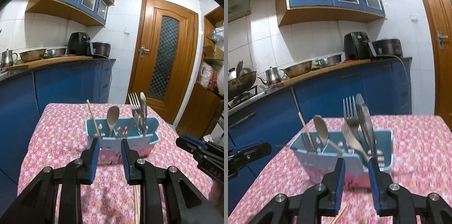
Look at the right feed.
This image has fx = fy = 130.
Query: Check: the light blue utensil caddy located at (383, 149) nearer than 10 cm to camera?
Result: No.
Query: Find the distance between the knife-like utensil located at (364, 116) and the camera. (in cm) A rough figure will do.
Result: 23 cm.
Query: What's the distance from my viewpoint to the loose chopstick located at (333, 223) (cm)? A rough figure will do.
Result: 17 cm.
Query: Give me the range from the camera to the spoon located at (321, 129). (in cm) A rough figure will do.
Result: 26 cm.
